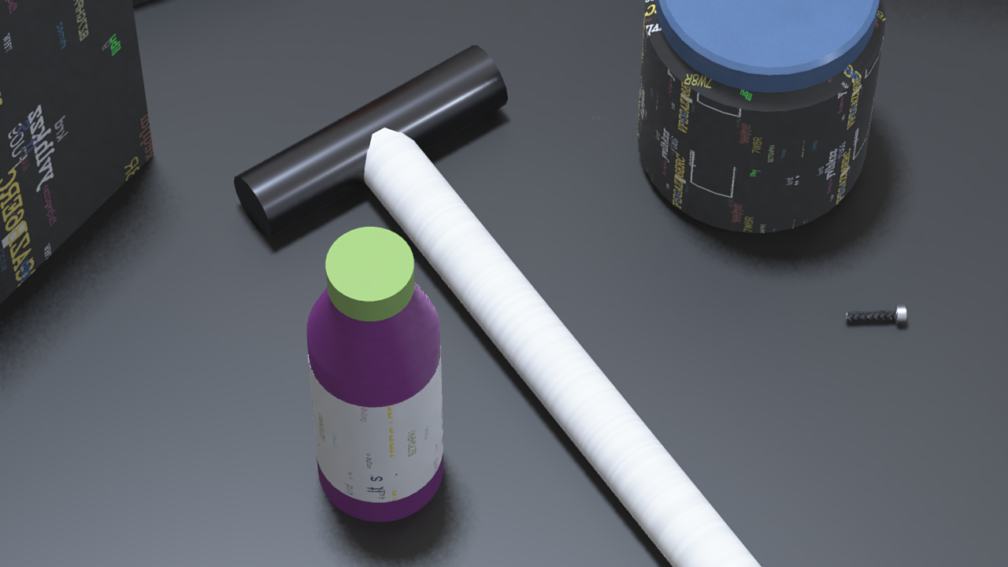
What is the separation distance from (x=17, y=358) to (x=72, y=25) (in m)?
0.14

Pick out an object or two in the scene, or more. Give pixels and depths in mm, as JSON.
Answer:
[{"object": "bottle", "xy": [376, 379], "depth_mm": 1255}, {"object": "bolt", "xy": [880, 315], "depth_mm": 1382}]

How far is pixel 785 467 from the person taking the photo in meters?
1.35

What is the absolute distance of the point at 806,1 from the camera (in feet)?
4.38

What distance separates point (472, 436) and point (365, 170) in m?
0.12

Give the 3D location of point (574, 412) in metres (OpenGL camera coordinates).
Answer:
(0.026, -0.047, -1.339)

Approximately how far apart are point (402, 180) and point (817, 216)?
16.1 centimetres

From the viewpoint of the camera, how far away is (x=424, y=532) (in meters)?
1.34

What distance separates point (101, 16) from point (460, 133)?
0.17 meters

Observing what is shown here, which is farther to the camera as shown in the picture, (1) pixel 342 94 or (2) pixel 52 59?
(1) pixel 342 94

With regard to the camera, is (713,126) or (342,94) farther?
(342,94)

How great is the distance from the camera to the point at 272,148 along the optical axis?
1.43 meters

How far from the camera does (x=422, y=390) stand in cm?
127.4

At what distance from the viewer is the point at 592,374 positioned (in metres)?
1.35

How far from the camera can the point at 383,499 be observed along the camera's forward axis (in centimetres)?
132.5

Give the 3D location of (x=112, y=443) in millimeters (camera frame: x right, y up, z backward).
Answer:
(-146, -60, -1357)

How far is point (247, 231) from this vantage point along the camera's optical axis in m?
1.41
